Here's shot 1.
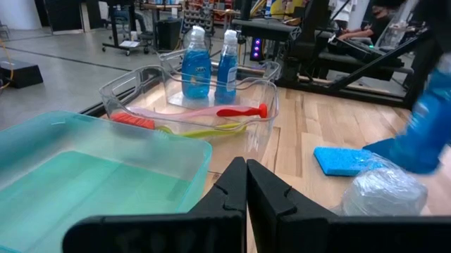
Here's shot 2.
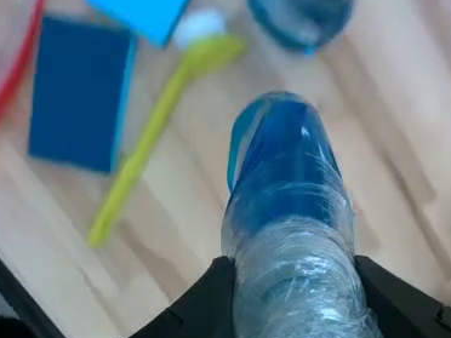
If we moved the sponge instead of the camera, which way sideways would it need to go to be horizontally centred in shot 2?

right

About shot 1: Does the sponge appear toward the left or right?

right

